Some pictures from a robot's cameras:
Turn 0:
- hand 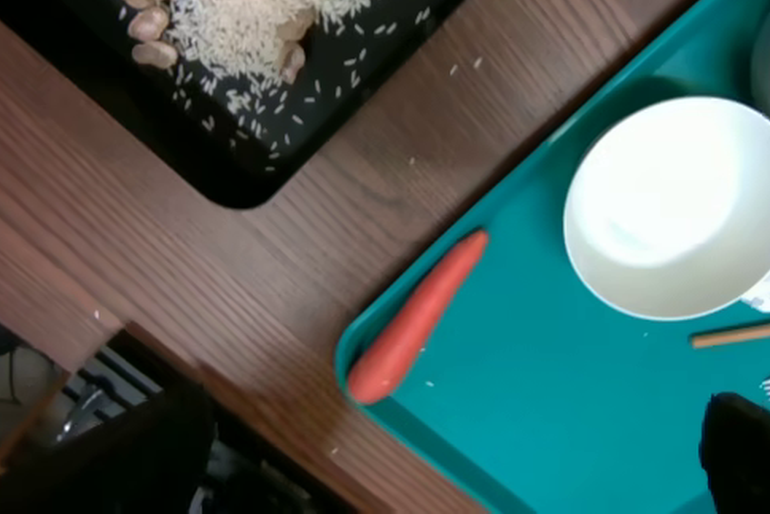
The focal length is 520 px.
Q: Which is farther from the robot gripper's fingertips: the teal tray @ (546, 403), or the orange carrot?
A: teal tray
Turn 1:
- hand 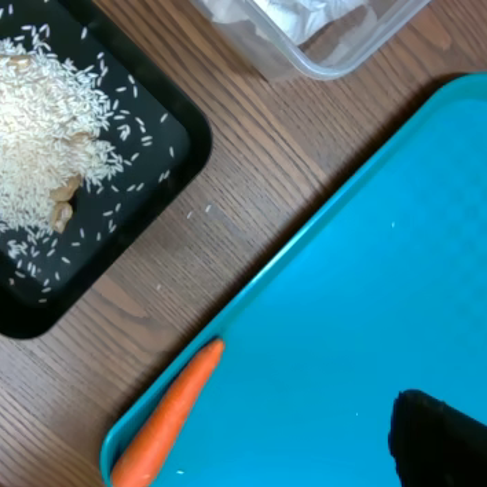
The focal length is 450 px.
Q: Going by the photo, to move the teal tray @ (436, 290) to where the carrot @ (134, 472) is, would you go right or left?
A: left
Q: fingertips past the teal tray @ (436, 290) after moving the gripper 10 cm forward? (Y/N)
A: N
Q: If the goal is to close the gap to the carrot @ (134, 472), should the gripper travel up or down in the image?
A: down
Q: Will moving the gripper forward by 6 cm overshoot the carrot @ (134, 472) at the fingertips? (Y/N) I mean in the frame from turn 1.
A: N
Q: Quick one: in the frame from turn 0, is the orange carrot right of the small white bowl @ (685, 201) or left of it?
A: left
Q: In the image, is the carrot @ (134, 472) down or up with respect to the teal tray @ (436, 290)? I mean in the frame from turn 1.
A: down
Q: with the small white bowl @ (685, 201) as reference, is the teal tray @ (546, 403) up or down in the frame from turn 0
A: down
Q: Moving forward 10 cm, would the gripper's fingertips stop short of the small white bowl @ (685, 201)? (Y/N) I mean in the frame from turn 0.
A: Y
